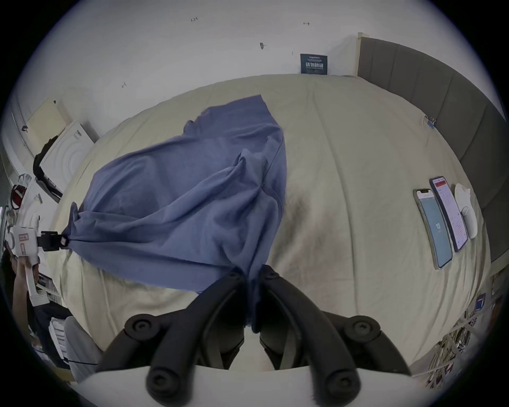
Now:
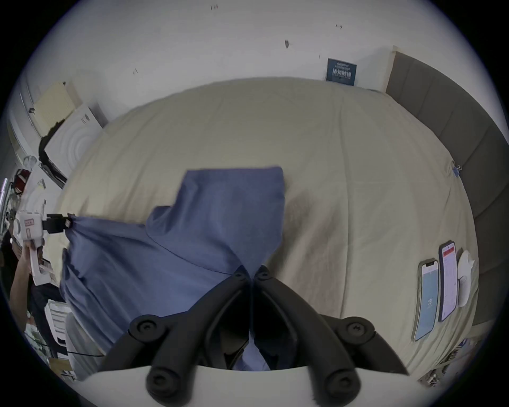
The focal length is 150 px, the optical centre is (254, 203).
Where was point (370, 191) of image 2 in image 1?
[347, 138]
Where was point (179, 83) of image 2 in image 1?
[166, 92]
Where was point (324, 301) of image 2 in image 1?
[327, 228]
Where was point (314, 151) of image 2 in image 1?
[291, 117]
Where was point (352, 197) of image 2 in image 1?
[331, 143]
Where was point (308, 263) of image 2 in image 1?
[301, 193]
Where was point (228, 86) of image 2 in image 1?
[212, 87]
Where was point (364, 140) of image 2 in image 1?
[336, 107]
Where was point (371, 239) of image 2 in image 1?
[358, 172]
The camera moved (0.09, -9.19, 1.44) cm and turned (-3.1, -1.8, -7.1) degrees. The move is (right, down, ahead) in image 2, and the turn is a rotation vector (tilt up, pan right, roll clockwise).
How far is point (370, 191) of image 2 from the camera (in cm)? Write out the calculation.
In image 1: (347, 138)
Lens distortion: too large to triangulate
Depth by eye ≈ 21.0 cm
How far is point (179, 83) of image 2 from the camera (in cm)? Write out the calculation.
In image 1: (166, 92)
Lens distortion: too large to triangulate
Depth by eye ≈ 67.5 cm
